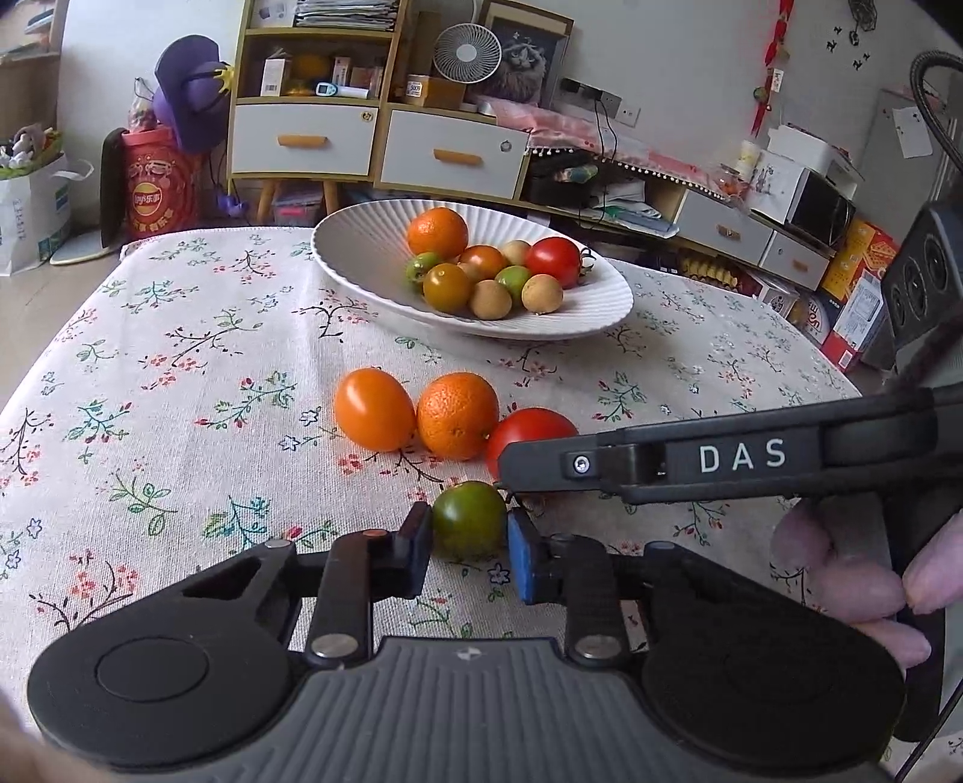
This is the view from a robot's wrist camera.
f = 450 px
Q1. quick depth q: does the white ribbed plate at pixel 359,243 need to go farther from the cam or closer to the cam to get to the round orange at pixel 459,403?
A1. Closer

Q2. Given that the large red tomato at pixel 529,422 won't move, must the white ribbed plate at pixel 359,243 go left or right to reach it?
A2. Right

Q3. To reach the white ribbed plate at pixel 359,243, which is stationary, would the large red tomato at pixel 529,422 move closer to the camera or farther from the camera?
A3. Farther

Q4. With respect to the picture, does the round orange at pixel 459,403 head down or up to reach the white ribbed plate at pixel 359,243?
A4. Up

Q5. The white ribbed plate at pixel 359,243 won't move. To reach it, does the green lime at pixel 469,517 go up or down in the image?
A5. Up

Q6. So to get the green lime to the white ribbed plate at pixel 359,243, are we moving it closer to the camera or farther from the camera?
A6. Farther

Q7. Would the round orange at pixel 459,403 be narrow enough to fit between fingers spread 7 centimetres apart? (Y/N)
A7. Y

